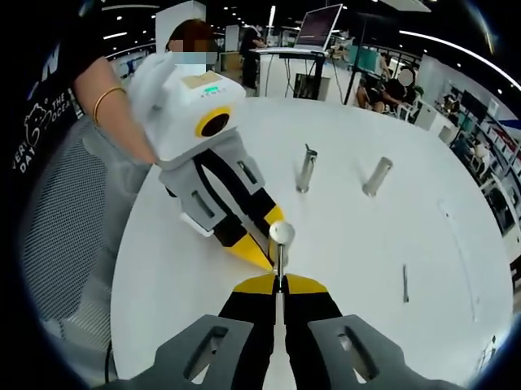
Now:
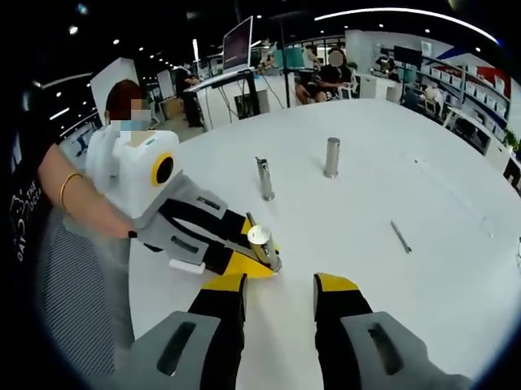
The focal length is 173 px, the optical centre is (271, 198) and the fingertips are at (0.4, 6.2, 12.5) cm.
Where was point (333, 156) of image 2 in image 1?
[379, 176]
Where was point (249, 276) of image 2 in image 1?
[248, 260]
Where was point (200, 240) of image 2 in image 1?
[220, 206]
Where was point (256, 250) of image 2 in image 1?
[270, 245]
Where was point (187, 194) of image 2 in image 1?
[230, 153]
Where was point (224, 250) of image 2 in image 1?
[239, 227]
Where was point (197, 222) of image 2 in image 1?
[227, 185]
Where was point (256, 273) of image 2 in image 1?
[256, 260]
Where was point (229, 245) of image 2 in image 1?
[245, 225]
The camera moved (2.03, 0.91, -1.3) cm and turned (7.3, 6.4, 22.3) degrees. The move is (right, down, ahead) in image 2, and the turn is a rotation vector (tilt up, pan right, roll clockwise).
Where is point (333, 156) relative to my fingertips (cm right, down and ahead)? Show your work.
Match in image 1: (379, 176)
Lens distortion: too large to triangulate
Estimated depth ≈ 24.7 cm
Right of the camera ≈ 9.5 cm
Down from the camera ≈ -6.4 cm
From the fingertips = (right, down, depth) - fingertips = (9.5, -6.4, 24.7) - (0.4, 6.2, 12.5) = (9.1, -12.6, 12.2) cm
Between the fingers? no
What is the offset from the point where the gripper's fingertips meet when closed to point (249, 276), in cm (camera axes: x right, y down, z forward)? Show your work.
Match in image 1: (248, 260)
Lens distortion: too large to triangulate
Estimated depth ≈ 14.3 cm
Right of the camera ≈ -2.0 cm
Down from the camera ≈ 7.0 cm
From the fingertips = (right, down, depth) - fingertips = (-2.0, 7.0, 14.3) - (0.4, 6.2, 12.5) = (-2.4, 0.8, 1.8) cm
Between the fingers? no
